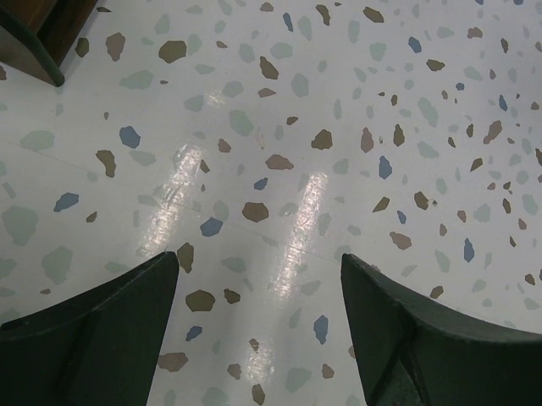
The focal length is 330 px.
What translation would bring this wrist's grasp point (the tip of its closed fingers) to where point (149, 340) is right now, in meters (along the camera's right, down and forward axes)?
(-0.036, 0.022, -0.035)

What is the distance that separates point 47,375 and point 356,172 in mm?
235

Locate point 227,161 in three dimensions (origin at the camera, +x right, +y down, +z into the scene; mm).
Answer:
(-35, -31, 236)

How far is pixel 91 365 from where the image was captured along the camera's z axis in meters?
0.077

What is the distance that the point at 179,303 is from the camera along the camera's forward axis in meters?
0.216

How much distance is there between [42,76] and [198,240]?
141 millimetres

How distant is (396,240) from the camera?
263mm

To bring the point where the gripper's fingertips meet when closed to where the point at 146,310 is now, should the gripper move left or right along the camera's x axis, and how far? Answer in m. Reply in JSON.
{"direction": "left", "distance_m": 0.035}

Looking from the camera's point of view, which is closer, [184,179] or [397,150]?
[184,179]

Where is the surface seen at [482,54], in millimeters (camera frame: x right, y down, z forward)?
(197, -145, 313)

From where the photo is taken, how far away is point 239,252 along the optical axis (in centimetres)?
23.0

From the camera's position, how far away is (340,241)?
25.1 cm

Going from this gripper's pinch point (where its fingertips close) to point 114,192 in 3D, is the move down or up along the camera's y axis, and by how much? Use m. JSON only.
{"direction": "up", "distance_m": 0.033}

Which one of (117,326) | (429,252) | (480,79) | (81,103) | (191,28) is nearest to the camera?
(117,326)

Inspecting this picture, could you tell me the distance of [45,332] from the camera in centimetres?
6.4

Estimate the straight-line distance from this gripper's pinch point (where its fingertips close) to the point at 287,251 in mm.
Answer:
93

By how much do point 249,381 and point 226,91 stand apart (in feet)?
0.672

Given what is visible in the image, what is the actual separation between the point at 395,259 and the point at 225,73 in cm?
19.4

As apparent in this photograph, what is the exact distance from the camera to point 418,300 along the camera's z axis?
91 millimetres

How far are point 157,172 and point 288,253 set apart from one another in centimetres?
10.7

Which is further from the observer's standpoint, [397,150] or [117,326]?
[397,150]

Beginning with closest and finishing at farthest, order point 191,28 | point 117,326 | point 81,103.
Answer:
1. point 117,326
2. point 81,103
3. point 191,28

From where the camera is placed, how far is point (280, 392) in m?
0.225

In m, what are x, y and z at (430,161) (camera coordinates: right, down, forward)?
(0.132, -0.038, 0.282)

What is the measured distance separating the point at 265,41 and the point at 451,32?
0.184 metres

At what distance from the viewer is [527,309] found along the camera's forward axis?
0.287 meters

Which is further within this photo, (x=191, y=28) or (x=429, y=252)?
(x=429, y=252)
